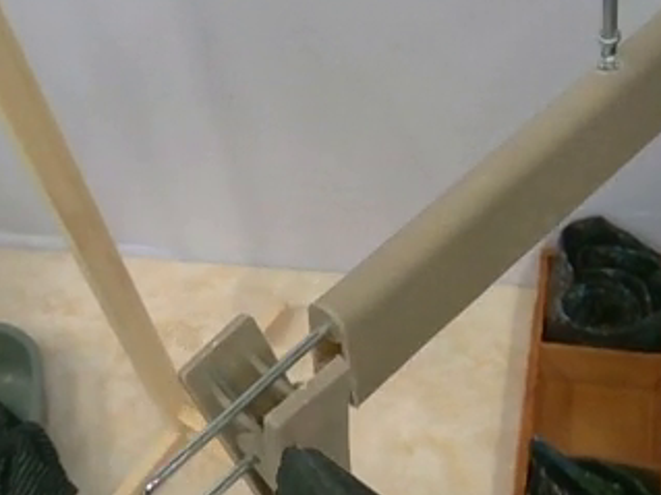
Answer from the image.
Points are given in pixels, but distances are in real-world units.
> Pixel (436, 419) is how far from pixel (653, 425)? A rough figure will do. Answer in a sentence.
The estimated distance from pixel (436, 419) to pixel (653, 425) is 15 cm.
> please estimate depth for pixel (436, 419)
A rough figure will do. Answer in a sentence.
Pixel (436, 419) has a depth from the camera of 70 cm.
> depth from camera for pixel (444, 83)
A rough figure will do. Answer in a sentence.
The range from the camera to pixel (444, 83) is 64 cm.
> Distance from pixel (195, 348) to pixel (79, 467)? A rough figure will do. Answer in a sentence.
In the real scene, pixel (79, 467) and pixel (195, 348) are separated by 14 cm, point to point.
